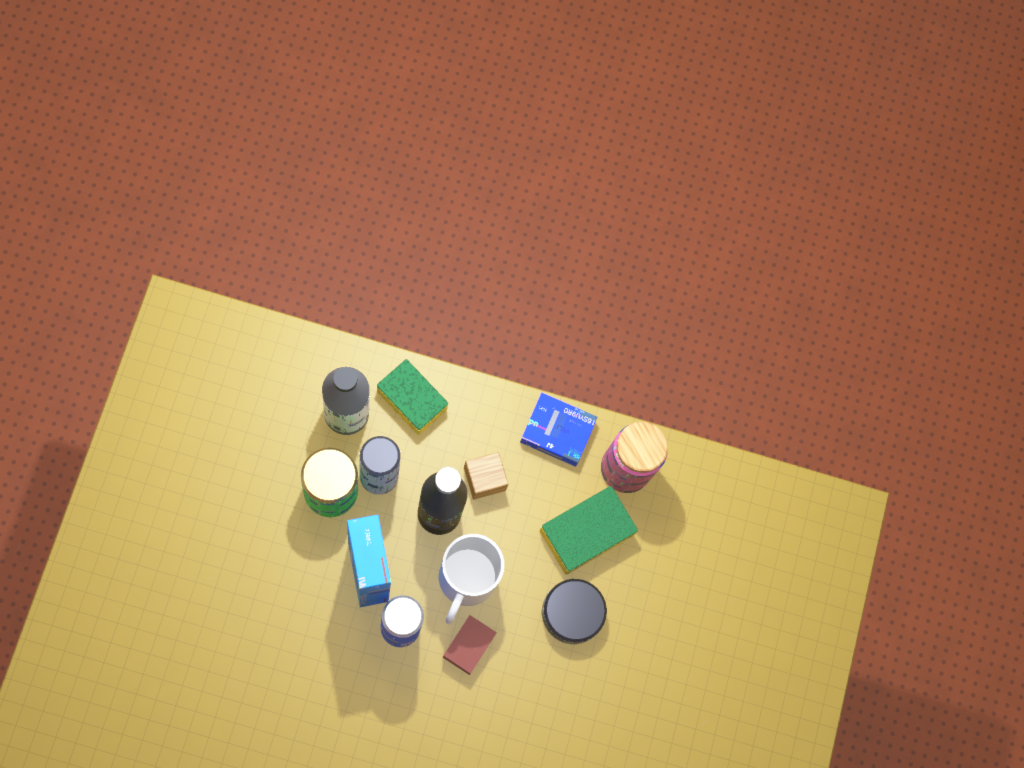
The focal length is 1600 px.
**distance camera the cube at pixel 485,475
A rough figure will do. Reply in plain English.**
Around 2.2 metres.

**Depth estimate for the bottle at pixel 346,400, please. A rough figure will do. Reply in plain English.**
Estimated at 2.1 metres.

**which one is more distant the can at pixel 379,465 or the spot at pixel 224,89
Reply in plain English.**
It would be the spot at pixel 224,89.

